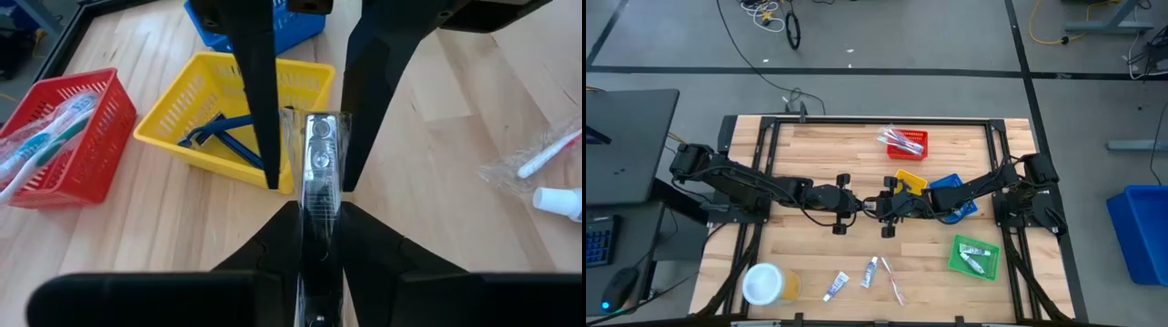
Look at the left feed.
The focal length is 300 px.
* **the blue-handled razor located at (219,131) lateral displacement from the fingertips:** 0.082 m to the left.
* **fingertip-to-small dark razor packet located at (318,168) distance:** 0.021 m.
* **the blue-handled razor located at (219,131) approach-axis distance ahead of gripper:** 0.180 m.
